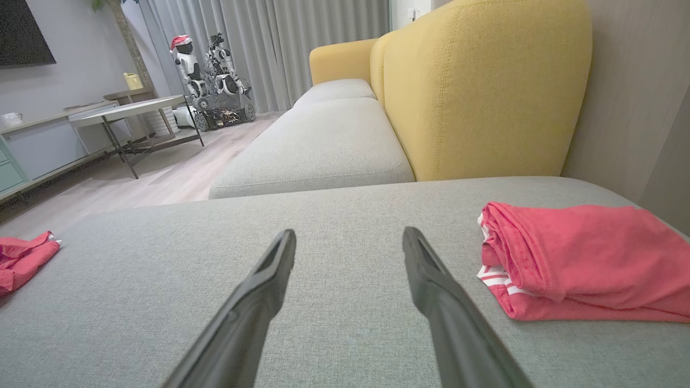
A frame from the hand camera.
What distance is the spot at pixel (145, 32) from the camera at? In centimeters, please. 307.3 centimeters
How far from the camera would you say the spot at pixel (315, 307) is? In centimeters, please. 26.3 centimeters
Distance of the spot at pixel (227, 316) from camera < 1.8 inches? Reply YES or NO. NO
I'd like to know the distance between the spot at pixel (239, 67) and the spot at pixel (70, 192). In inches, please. 97.5 inches
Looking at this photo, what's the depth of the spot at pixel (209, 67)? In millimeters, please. 3148 millimeters
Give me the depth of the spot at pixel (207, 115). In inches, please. 120.9 inches
